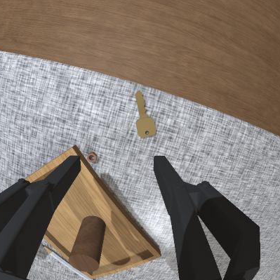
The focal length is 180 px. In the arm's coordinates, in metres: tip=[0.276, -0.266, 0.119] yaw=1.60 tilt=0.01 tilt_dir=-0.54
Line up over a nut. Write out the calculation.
Nut: pixel (91, 159)
Spot straight below the gripper: (119, 149)
Error right in the picture ≈ -0.030 m
Error up in the picture ≈ -0.011 m
Picture right, in the arm's axes = (cos(yaw), sin(yaw)) = (cos(1.60), sin(1.60)) = (-0.029, 1.000)
Picture up, in the arm's axes = (-sin(yaw), cos(yaw)) = (-1.000, -0.029)
Move = error right * picture right + error up * picture up = -0.030 * (-0.029, 1.000) + (-0.011) * (-1.000, -0.029) = (0.012, -0.030) m
Target = tip + move = (0.276, -0.266) + (0.012, -0.030) = (0.288, -0.296) m
Distance to move = sqrt(0.012^2 + (-0.030)^2) = 0.032 m
Lined up already (within 0.02 m)? 0.032 >= 0.02, so no
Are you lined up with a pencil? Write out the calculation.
Pencil: pixel (68, 265)
Spot straight below the gripper: (119, 149)
Error right in the picture ≈ -0.085 m
Error up in the picture ≈ -0.197 m
Picture right, in the arm's axes = (cos(yaw), sin(yaw)) = (cos(1.60), sin(1.60)) = (-0.029, 1.000)
Picture up, in the arm's axes = (-sin(yaw), cos(yaw)) = (-1.000, -0.029)
Move = error right * picture right + error up * picture up = -0.085 * (-0.029, 1.000) + (-0.197) * (-1.000, -0.029) = (0.199, -0.079) m
Target = tip + move = (0.276, -0.266) + (0.199, -0.079) = (0.475, -0.345) m
Distance to move = sqrt(0.199^2 + (-0.079)^2) = 0.214 m
Lined up (within 0.02 m)? 0.214 >= 0.02, so no
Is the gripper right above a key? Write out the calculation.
Key: pixel (144, 118)
Spot straight below the gripper: (119, 149)
Error right in the picture ≈ 0.025 m
Error up in the picture ≈ 0.033 m
Picture right, in the arm's axes = (cos(yaw), sin(yaw)) = (cos(1.60), sin(1.60)) = (-0.029, 1.000)
Picture up, in the arm's axes = (-sin(yaw), cos(yaw)) = (-1.000, -0.029)
Move = error right * picture right + error up * picture up = 0.025 * (-0.029, 1.000) + 0.033 * (-1.000, -0.029) = (-0.034, 0.024) m
Target = tip + move = (0.276, -0.266) + (-0.034, 0.024) = (0.242, -0.242) m
Distance to move = sqrt((-0.034)^2 + 0.024^2) = 0.042 m
Lined up (within 0.02 m)? 0.042 >= 0.02, so no
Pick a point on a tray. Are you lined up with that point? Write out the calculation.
Tray: pixel (89, 204)
Spot straight below the gripper: (119, 149)
Error right in the picture ≈ -0.037 m
Error up in the picture ≈ -0.069 m
Picture right, in the arm's axes = (cos(yaw), sin(yaw)) = (cos(1.60), sin(1.60)) = (-0.029, 1.000)
Picture up, in the arm's axes = (-sin(yaw), cos(yaw)) = (-1.000, -0.029)
Move = error right * picture right + error up * picture up = -0.037 * (-0.029, 1.000) + (-0.069) * (-1.000, -0.029) = (0.070, -0.035) m
Target = tip + move = (0.276, -0.266) + (0.070, -0.035) = (0.346, -0.301) m
Distance to move = sqrt(0.070^2 + (-0.035)^2) = 0.078 m
Lined up (within 0.02 m)? 0.078 >= 0.02, so no
